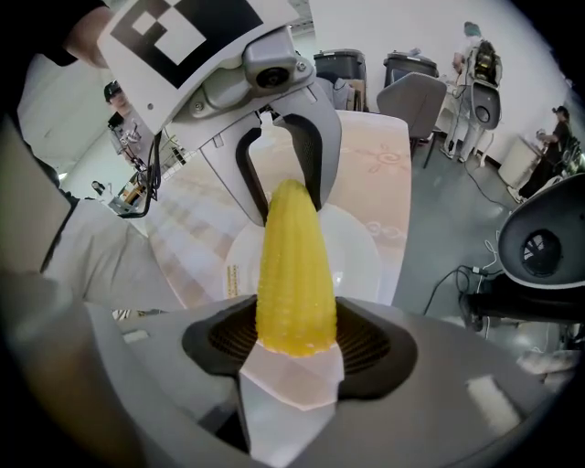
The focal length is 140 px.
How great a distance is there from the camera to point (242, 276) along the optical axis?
14.5 centimetres

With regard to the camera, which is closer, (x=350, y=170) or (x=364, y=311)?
(x=364, y=311)

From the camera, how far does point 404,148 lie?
0.702 feet

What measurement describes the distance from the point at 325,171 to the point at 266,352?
0.581 feet

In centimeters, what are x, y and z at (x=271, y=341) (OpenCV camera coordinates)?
(-1.5, 6.5, 6.8)

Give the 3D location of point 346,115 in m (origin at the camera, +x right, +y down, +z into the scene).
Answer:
(0.156, -0.361, 0.343)

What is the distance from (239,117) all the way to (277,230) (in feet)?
0.271

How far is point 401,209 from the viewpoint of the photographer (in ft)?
0.490

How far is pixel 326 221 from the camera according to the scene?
15.0 cm

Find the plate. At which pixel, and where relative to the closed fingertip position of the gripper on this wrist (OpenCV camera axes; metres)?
[361, 252], offset (0.070, -0.032, 0.020)

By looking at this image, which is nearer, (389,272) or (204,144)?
(204,144)

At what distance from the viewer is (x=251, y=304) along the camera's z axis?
0.253 feet

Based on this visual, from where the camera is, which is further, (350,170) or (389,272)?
(350,170)

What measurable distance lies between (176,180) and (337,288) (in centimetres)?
52.0

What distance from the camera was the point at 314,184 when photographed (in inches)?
4.74

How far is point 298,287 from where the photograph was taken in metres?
0.079

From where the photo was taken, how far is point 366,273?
11.7 centimetres

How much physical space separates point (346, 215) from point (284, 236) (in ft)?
0.278
